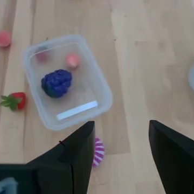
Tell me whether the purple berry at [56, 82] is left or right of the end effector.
Left for the purple berry at [56, 82].
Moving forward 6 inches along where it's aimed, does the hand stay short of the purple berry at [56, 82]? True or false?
true
